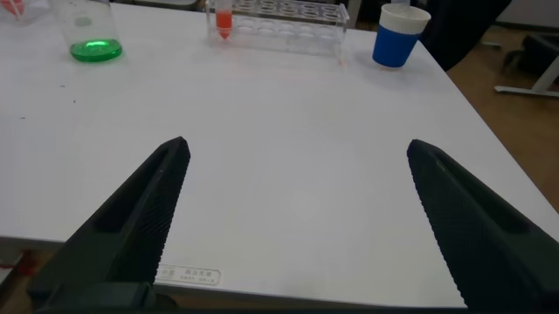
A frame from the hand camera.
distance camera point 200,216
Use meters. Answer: 0.256 meters
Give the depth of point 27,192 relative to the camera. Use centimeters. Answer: 25.7 centimeters
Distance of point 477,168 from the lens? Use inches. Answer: 13.4 inches
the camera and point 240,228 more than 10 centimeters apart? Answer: Yep
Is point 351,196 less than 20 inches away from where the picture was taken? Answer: Yep
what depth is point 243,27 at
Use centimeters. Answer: 50.1 centimeters
